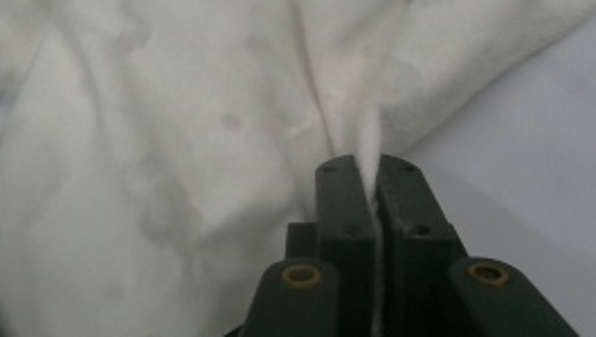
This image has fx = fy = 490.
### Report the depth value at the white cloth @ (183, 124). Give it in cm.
Around 12.2 cm.

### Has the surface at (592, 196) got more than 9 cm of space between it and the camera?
yes

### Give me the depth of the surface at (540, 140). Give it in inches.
I'd say 5.2 in.

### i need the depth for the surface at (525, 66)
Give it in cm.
Maybe 12.9 cm.

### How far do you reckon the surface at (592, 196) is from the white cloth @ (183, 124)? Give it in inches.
Close to 4.3 in.

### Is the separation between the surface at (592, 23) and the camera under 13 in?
yes

